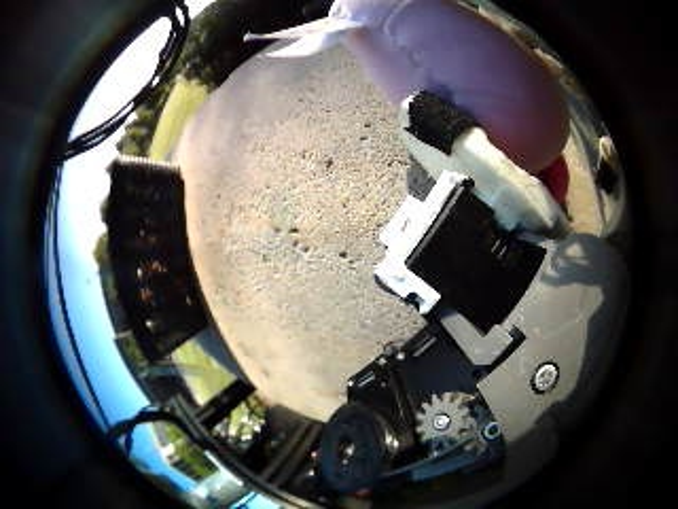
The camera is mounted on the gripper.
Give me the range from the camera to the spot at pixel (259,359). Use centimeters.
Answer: About 18 cm
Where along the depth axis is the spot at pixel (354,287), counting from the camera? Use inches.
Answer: About 4 in
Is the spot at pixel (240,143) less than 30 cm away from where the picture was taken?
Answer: Yep
